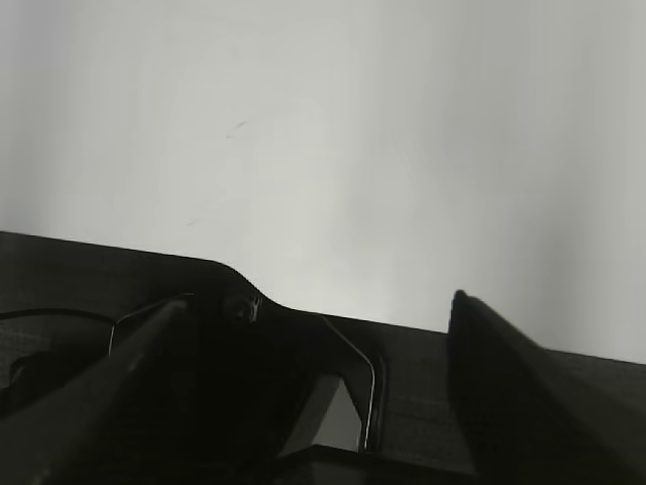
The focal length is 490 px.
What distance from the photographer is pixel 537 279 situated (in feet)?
1.032

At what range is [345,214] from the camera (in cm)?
33.6

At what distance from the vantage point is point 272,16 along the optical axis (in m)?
0.352

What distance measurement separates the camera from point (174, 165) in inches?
14.03

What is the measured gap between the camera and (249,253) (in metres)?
0.344

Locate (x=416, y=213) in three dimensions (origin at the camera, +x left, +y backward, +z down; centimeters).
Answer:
(-6.0, -32.8, -0.7)

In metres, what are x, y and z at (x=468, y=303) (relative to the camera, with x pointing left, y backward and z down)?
(-0.032, -0.110, 0.018)

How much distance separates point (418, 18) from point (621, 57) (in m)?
0.130

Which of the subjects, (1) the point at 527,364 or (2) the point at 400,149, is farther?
(2) the point at 400,149

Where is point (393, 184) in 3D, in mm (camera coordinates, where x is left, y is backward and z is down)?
(-46, -332, -27)

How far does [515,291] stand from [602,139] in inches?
4.32

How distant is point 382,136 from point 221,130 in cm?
11.4

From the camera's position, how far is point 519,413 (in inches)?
3.36

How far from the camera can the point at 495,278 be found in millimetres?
318

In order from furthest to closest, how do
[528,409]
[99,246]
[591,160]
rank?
1. [99,246]
2. [591,160]
3. [528,409]

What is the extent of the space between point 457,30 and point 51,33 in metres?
0.299

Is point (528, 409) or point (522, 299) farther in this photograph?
point (522, 299)

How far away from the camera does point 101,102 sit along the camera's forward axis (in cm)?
36.8

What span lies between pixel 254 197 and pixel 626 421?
0.294m

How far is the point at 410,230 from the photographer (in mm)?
328

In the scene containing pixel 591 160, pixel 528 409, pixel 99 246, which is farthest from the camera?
pixel 99 246

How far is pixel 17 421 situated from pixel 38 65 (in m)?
0.382
